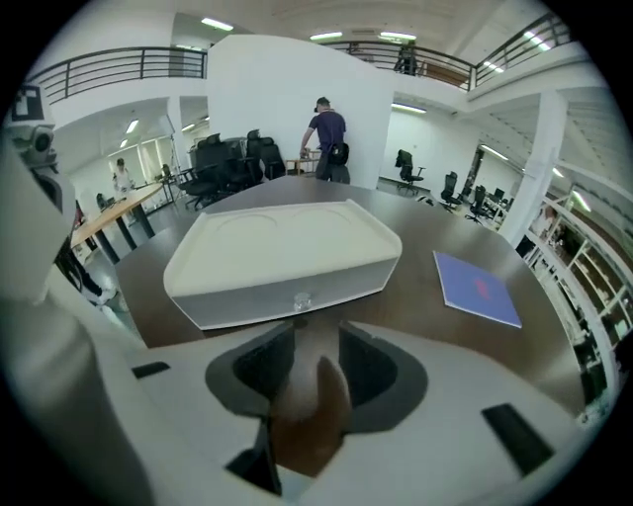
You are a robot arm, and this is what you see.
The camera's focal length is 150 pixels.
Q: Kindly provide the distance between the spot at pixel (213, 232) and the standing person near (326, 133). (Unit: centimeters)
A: 204.6 cm
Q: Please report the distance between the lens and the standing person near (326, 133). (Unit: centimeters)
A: 159.6 cm
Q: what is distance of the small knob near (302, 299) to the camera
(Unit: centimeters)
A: 15.1 cm
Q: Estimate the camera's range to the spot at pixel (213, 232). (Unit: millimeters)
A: 164 mm
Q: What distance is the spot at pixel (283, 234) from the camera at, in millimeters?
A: 172 mm
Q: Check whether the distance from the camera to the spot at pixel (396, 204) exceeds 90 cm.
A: no
